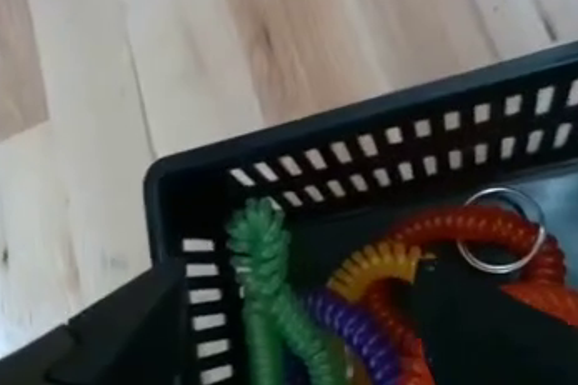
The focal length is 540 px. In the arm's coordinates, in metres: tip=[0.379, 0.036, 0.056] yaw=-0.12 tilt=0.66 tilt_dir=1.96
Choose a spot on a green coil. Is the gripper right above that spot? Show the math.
Green coil: at (274, 322)
Going straight down, the gripper lands at: (347, 286)
Error right in the picture ≈ -0.018 m
Error up in the picture ≈ -0.009 m
Picture right, in the arm's axes = (cos(yaw), sin(yaw)) = (cos(-0.12), sin(-0.12)) = (0.993, -0.120)
Picture up, in the arm's axes = (-sin(yaw), cos(yaw)) = (0.120, 0.993)
Move = error right × picture right + error up × picture up = -0.018 × (0.993, -0.120) + (-0.009) × (0.120, 0.993) = (-0.019, -0.007) m
Target = tip + move = (0.379, 0.036) + (-0.019, -0.007) = (0.360, 0.029) m
Distance to move = √((-0.019)² + (-0.007)²) = 0.02025 m
Lined up (within 0.02 m)? 0.02025 ≥ 0.02, so no
